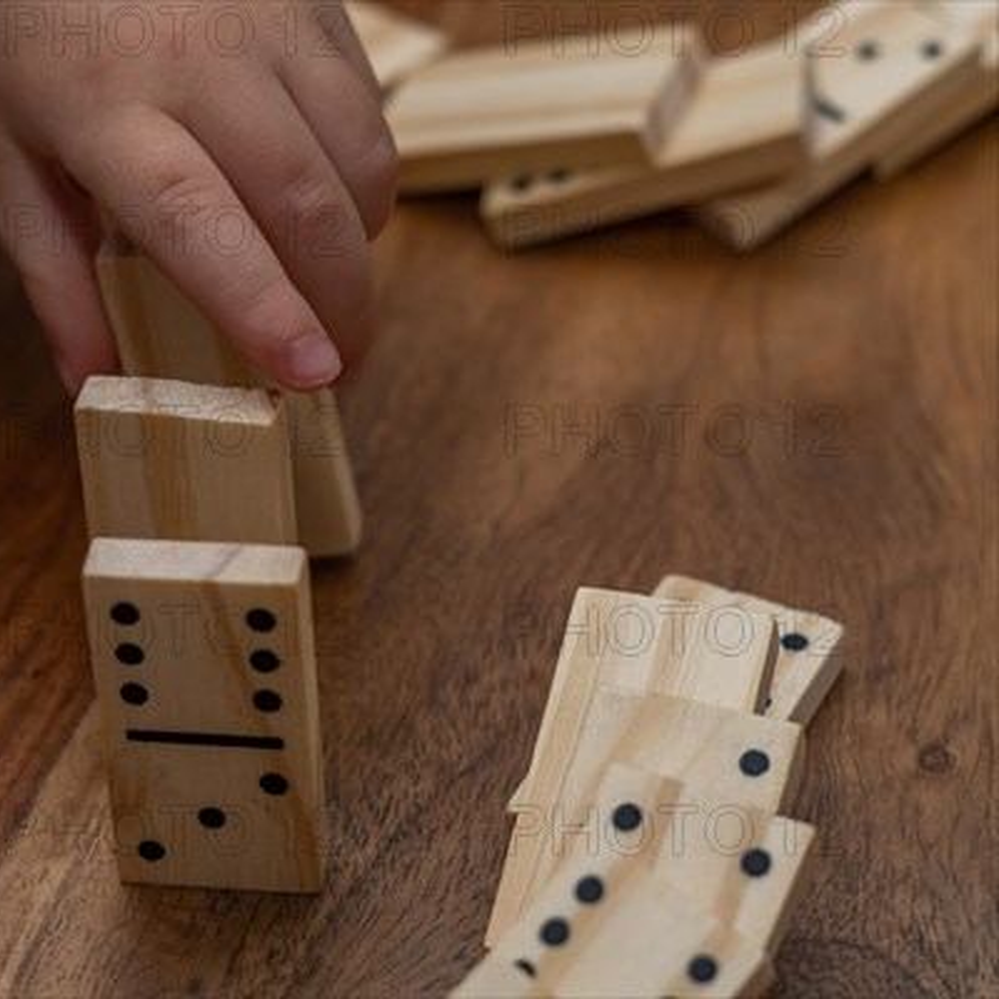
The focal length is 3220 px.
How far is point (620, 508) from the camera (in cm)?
76.0
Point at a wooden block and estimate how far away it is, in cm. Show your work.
Pixel: (208, 713)
Edges: (181, 543), (238, 887)
Size in the image = √((238 − 181)² + (887 − 543)²) = 349 px
Physical size ≈ 7.1 cm
Distance = focal length × physical size ÷ size in the image = 3220 × 7.1 ÷ 349 = 65.5 cm
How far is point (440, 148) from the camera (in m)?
0.851
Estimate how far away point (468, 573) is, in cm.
74.8
